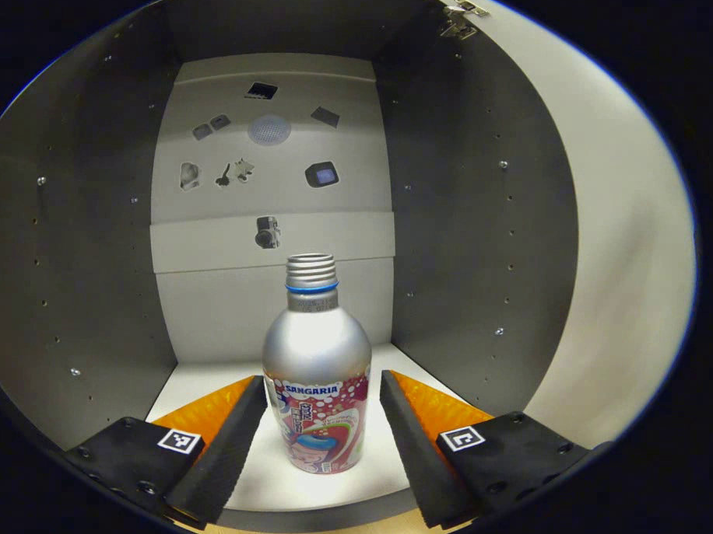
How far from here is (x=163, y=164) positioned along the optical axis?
0.251m

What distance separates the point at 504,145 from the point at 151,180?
1.425 ft

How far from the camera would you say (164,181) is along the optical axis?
10.12 inches

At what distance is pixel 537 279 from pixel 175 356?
47.2 centimetres

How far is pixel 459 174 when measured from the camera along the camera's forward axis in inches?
9.13

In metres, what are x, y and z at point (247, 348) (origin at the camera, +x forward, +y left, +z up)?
(0.332, 0.161, -0.143)

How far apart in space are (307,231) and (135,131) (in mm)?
298

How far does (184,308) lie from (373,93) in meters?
0.520

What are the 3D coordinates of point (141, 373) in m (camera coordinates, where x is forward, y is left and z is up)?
(0.182, 0.245, -0.147)

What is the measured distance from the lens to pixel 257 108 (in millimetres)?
290

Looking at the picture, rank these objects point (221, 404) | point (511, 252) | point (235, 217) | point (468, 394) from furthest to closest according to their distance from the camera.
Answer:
1. point (235, 217)
2. point (468, 394)
3. point (511, 252)
4. point (221, 404)

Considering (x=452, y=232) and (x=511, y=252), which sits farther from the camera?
(x=452, y=232)

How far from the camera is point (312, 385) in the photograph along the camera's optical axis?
4.23 inches

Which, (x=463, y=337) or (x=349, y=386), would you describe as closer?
(x=349, y=386)

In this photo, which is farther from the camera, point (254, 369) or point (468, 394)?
point (254, 369)

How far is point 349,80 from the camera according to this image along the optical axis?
332mm

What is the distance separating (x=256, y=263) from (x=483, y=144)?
0.320 m

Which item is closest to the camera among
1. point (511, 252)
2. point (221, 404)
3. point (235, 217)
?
point (221, 404)

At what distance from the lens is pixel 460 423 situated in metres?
0.085

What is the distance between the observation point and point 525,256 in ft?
0.565

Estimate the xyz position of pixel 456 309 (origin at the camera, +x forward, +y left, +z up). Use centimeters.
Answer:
(26.3, -11.4, -5.5)

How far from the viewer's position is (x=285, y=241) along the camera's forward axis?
33.0 cm

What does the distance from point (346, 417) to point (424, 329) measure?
226 mm
